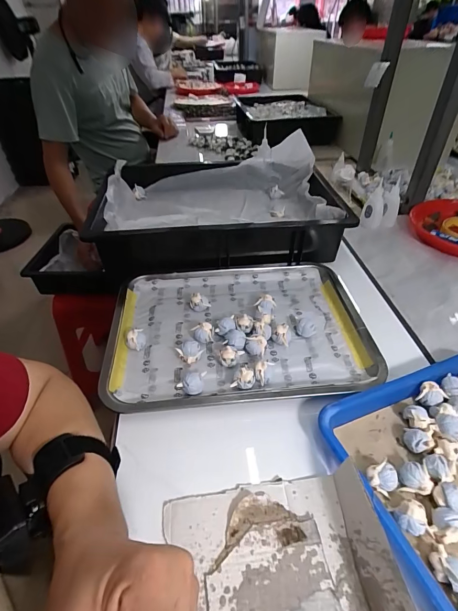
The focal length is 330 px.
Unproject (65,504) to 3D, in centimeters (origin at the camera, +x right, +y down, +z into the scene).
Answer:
(-11.1, 13.5, 22.5)

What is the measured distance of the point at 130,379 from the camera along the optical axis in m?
0.422

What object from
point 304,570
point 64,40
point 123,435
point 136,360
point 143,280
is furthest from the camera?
point 64,40

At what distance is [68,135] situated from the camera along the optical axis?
47.37 inches

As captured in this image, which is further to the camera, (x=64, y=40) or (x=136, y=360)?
(x=64, y=40)

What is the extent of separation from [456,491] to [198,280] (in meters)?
0.436

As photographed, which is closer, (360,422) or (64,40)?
(360,422)

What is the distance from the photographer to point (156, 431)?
369 mm

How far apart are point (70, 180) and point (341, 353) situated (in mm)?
1137

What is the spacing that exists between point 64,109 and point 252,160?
2.486ft

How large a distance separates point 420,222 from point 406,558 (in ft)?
2.044

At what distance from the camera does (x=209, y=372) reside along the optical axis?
42.2cm

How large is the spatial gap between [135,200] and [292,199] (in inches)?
15.30

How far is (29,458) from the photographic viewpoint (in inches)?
10.98

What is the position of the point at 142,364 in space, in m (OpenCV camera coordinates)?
(-0.114, 0.078, 0.440)

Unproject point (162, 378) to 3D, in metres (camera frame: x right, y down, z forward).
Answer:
(-0.085, 0.093, 0.422)

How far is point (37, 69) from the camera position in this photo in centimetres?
101.2

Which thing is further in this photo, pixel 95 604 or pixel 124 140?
pixel 124 140

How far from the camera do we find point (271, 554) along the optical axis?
27.8cm

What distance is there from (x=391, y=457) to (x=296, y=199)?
58.5 centimetres

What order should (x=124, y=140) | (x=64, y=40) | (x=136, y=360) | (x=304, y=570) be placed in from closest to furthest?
(x=304, y=570) → (x=136, y=360) → (x=64, y=40) → (x=124, y=140)

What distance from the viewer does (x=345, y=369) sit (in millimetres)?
424

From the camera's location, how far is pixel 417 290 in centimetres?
55.3
